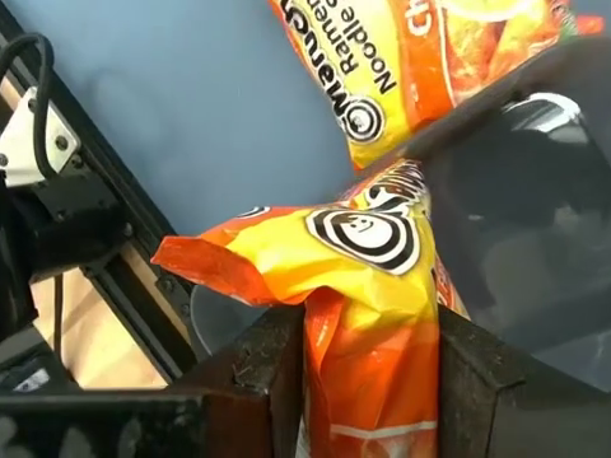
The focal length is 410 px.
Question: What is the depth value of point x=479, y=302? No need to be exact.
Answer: Approximately 9 in

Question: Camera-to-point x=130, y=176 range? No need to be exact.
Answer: Approximately 11 in

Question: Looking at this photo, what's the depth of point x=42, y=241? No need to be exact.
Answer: Approximately 9 in

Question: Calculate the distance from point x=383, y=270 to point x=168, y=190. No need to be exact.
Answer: Approximately 9 in

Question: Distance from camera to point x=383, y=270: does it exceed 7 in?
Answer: No

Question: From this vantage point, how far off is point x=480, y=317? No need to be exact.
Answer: Approximately 9 in

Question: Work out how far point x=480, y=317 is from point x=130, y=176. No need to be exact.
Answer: Approximately 10 in

